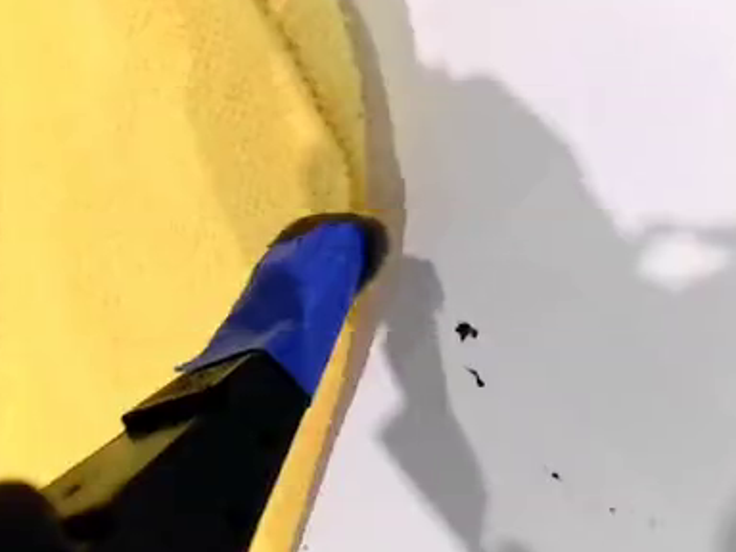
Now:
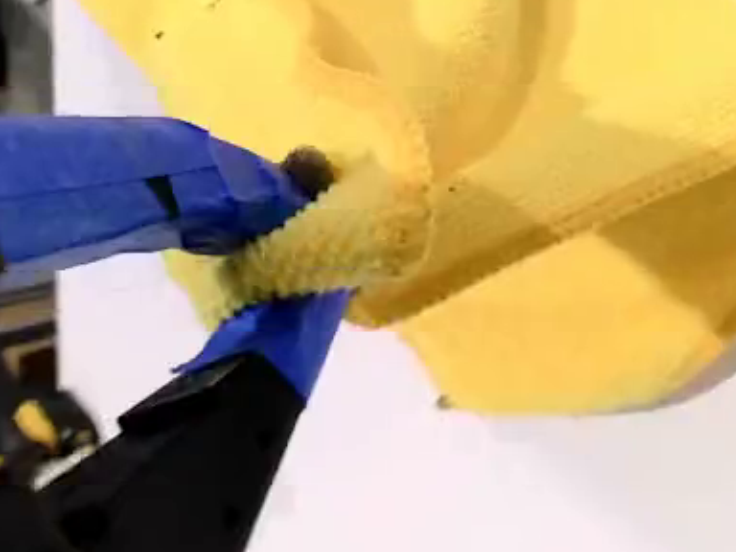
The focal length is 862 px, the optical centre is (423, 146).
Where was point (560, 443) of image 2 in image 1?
out of view
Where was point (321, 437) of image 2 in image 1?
out of view
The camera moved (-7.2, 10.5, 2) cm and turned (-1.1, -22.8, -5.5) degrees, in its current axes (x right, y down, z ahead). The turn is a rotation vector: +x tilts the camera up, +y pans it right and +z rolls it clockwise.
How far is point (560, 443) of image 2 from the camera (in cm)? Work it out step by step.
Match in image 1: out of view, so can't triangulate
Depth by eye ≈ 27.5 cm
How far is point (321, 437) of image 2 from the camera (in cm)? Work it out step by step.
Match in image 1: out of view, so can't triangulate
Depth by eye ≈ 39.7 cm
